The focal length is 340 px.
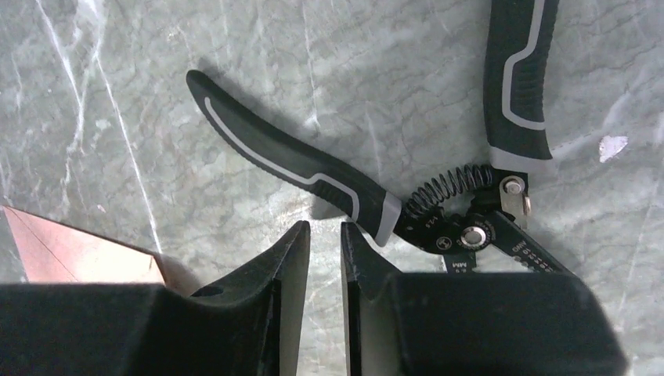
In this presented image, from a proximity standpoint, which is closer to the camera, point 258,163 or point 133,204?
point 258,163

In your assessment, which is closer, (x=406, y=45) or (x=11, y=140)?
(x=406, y=45)

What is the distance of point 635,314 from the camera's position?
0.139m

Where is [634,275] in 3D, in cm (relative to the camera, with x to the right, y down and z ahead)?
(11.6, 3.5, 13.2)

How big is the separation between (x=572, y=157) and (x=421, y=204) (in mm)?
55

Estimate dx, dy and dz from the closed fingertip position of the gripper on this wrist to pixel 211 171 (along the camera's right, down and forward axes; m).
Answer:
(-0.055, -0.026, 0.012)

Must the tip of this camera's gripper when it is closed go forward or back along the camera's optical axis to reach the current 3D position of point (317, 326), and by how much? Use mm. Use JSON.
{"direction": "forward", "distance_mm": 40}

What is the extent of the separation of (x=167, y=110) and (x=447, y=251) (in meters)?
0.137

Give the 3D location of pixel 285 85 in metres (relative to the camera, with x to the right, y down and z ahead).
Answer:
(-0.021, -0.040, 0.134)

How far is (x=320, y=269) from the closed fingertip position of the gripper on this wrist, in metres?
0.031

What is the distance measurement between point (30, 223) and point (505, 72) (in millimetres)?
279

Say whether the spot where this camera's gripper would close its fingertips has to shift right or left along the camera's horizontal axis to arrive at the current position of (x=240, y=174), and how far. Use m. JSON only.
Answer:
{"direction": "left", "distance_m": 0.040}

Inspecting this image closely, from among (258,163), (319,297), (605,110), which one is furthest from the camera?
(319,297)

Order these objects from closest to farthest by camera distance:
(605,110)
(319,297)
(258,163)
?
(605,110) < (258,163) < (319,297)

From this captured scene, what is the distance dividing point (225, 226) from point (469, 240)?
0.117 m

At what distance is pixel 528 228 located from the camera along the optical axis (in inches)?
5.24

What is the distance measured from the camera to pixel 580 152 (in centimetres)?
11.8

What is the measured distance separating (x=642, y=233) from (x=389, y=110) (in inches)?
4.10

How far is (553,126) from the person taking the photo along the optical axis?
0.116 meters

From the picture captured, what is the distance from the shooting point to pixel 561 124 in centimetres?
11.6

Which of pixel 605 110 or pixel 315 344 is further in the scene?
pixel 315 344

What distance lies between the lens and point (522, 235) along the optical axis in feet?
0.416

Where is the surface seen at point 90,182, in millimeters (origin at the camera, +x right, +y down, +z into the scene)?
(-137, -2, 186)

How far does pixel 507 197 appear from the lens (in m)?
0.122

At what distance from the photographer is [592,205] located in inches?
4.90

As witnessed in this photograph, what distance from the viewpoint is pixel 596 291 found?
138mm
